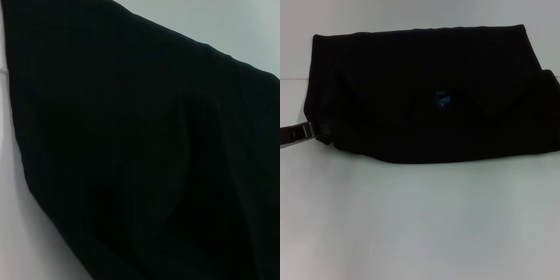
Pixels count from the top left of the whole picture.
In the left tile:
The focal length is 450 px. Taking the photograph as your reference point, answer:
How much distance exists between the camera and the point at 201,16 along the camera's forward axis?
611mm

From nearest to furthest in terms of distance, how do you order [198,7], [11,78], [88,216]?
[88,216]
[11,78]
[198,7]

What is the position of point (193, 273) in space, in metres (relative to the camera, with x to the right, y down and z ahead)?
(0.033, 0.082, 0.280)

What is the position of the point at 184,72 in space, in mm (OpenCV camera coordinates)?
(45, -69, 462)

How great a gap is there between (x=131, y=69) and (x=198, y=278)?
0.646 feet

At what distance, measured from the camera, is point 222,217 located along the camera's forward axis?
1.102ft

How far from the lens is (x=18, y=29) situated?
1.139 ft

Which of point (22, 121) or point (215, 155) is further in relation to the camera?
point (215, 155)

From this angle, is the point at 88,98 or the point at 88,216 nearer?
the point at 88,216

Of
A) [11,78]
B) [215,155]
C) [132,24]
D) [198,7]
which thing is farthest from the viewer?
[198,7]

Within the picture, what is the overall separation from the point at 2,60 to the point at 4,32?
31 mm

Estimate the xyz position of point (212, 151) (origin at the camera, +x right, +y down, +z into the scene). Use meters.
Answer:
(0.061, 0.009, 0.382)

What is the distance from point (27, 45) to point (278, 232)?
0.244 m

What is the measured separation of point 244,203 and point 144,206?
104 millimetres

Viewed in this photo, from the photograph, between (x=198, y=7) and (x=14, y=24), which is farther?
(x=198, y=7)

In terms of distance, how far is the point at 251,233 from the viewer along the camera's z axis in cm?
33.6

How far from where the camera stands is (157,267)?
267 millimetres

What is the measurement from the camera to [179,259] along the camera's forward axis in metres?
0.284

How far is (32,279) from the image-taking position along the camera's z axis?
0.226 m

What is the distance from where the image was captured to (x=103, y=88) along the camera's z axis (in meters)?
0.357

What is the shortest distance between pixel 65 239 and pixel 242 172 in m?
0.198

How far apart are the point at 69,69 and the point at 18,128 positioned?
0.085m

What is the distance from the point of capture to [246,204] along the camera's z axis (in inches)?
14.20
